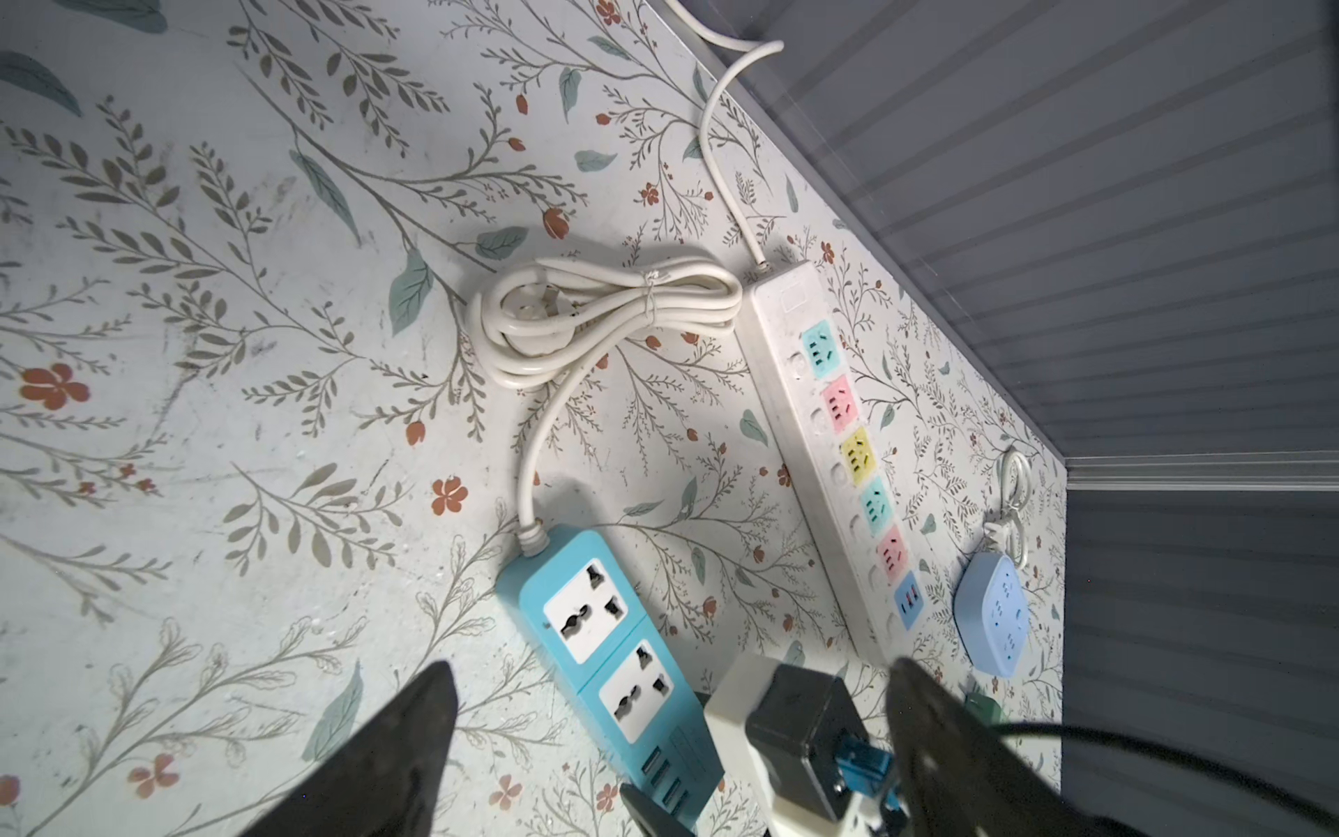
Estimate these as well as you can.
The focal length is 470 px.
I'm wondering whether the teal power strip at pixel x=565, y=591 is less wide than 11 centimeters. Yes
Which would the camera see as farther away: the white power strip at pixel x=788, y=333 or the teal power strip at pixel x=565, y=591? The white power strip
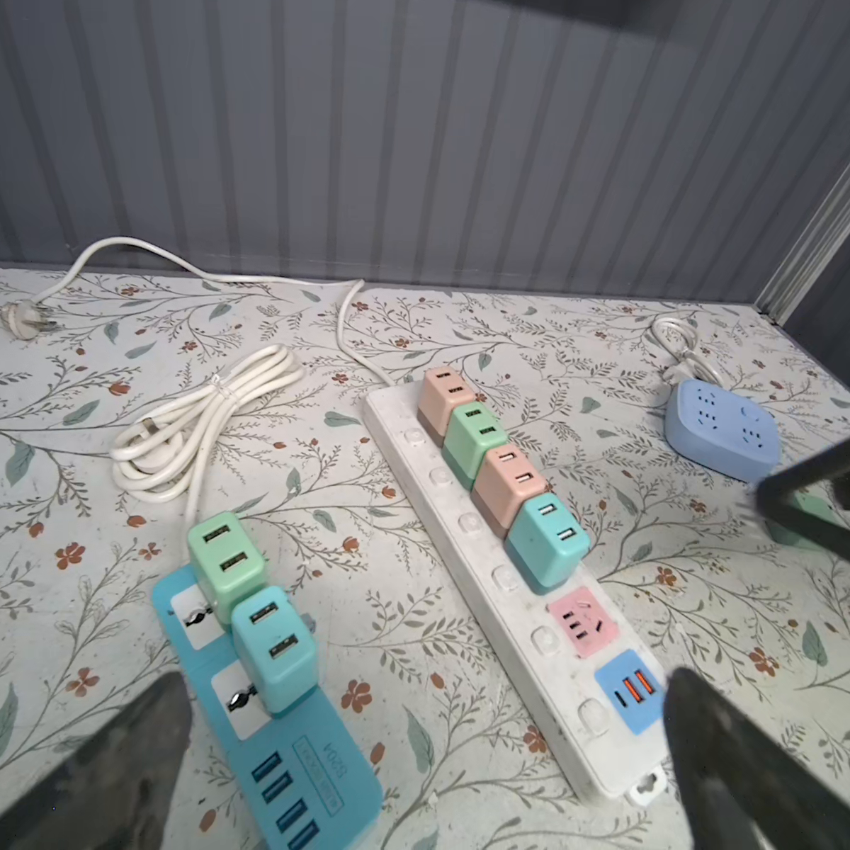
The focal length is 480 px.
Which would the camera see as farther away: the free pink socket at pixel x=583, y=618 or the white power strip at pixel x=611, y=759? The free pink socket
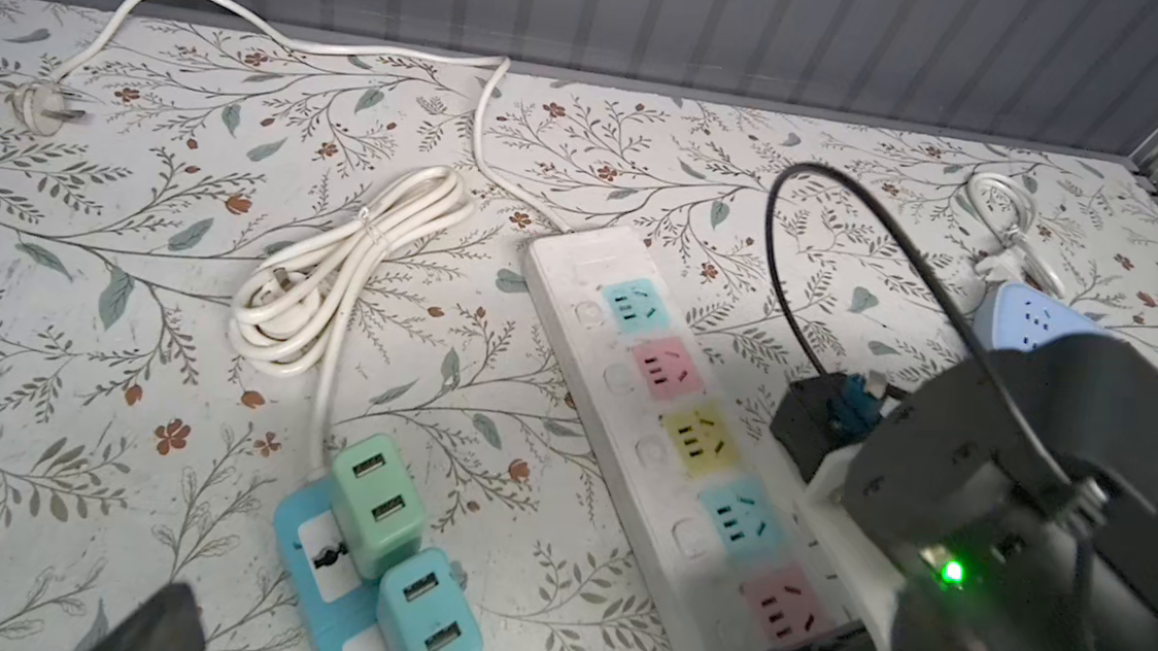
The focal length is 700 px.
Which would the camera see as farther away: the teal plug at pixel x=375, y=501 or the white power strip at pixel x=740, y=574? The white power strip
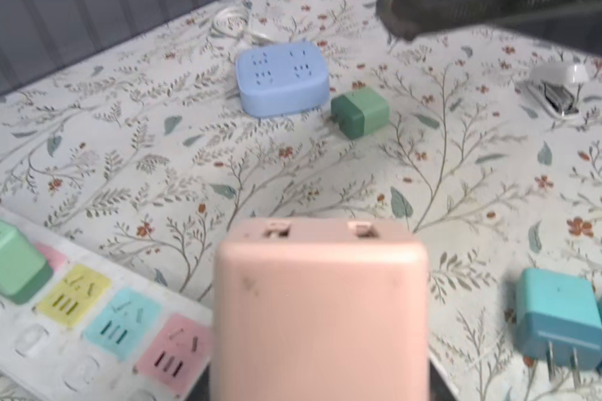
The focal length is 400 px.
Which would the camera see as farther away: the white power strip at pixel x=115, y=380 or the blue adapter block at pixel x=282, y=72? The blue adapter block
